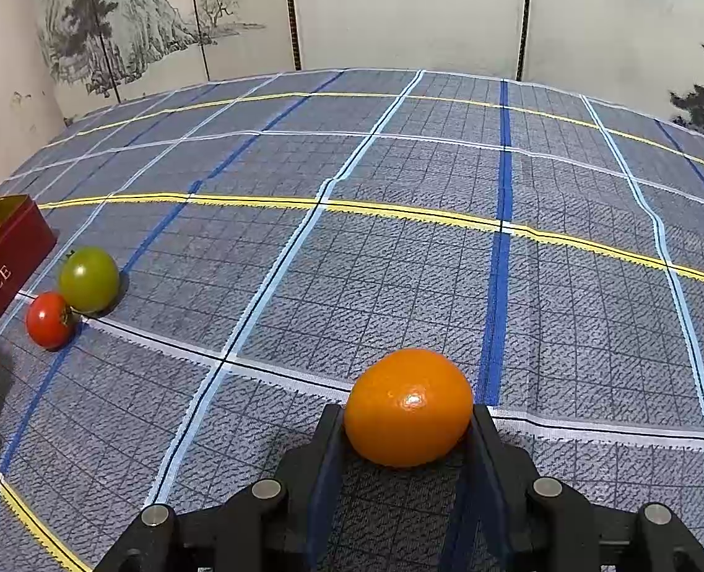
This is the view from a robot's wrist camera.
point (108, 178)–point (476, 17) distance (millimetres): 698
point (93, 476) depth value (millimetres): 116
point (476, 17) depth from viewpoint (millimetres): 592
